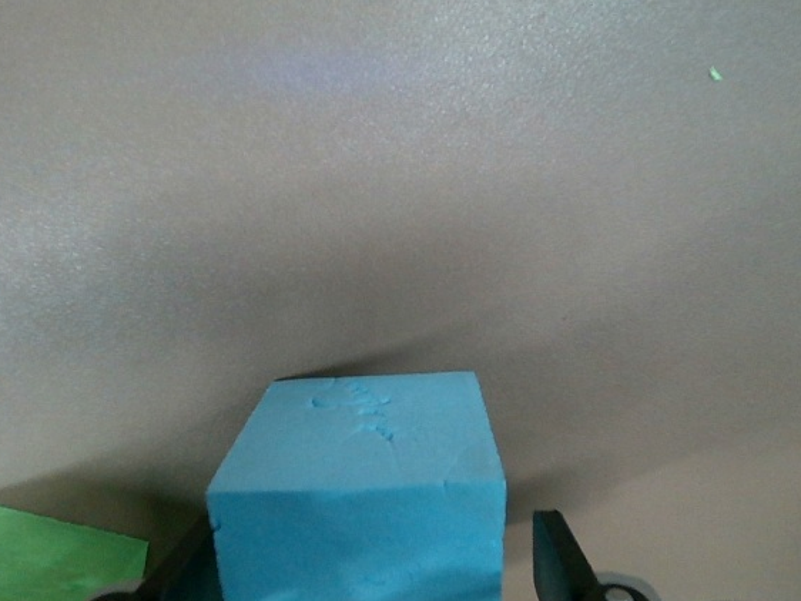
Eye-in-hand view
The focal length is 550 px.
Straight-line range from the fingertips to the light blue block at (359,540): 5.3 centimetres.
